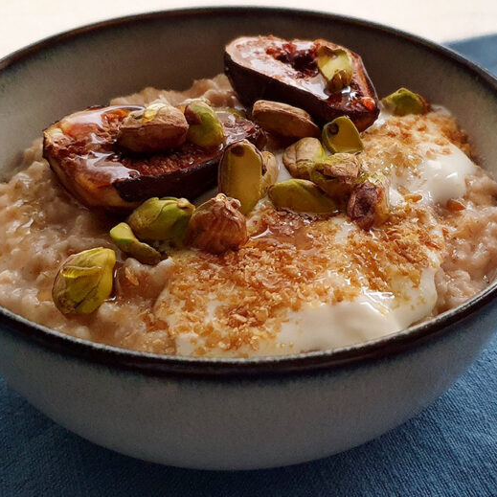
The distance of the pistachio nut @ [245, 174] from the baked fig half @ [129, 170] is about 0.028 m.
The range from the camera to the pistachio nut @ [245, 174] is 0.284 m.
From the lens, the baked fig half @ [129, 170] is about 0.288 m away.
